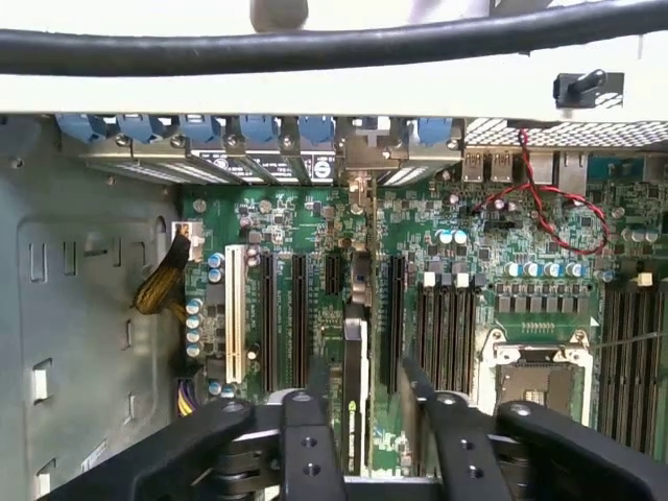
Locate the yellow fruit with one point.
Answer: The camera can't see the yellow fruit from here.
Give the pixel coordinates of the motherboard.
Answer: (x=314, y=223)
